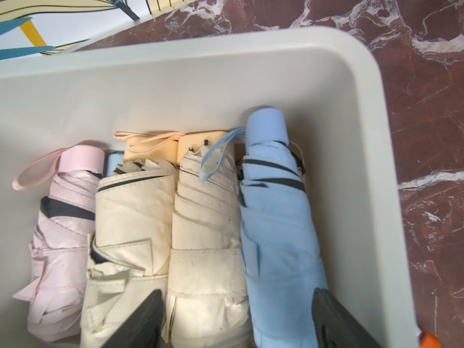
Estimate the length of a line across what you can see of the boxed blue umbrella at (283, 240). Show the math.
Real span ≈ 4.6 cm
Edges: (242, 252), (315, 231)
Apparent span = √((315 - 242)² + (252 - 231)²) = 76 px
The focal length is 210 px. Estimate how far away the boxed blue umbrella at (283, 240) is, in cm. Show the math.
Depth = focal length · real span / apparent span = 210 · 4.6 / 76 = 12.7 cm
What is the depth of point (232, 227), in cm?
15.8
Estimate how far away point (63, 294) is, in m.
0.169
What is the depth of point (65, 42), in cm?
33.7
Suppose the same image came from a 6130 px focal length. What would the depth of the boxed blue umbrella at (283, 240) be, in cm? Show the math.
Depth = focal length · real span / apparent span = 6130 · 4.6 / 76 = 371.0 cm
